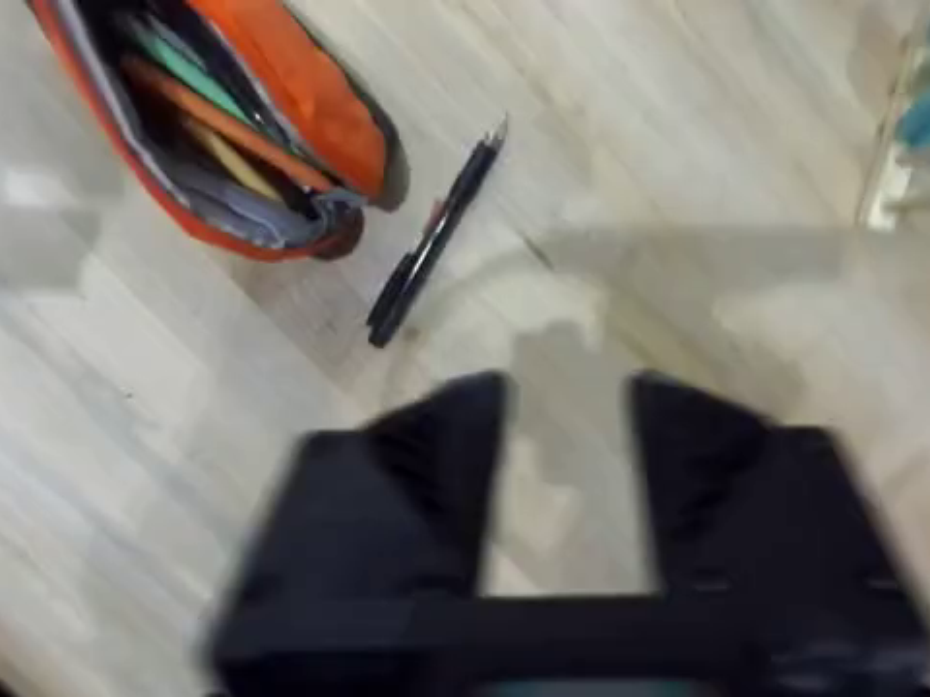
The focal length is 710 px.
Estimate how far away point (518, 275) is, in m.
0.394
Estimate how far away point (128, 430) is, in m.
0.401
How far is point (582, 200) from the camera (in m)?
0.390
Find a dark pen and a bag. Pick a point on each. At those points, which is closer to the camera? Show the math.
Dark pen: at (413, 270), depth ≈ 38.6 cm
Bag: at (254, 142), depth ≈ 34.9 cm
Compare the depths: 34.9 < 38.6
Answer: bag
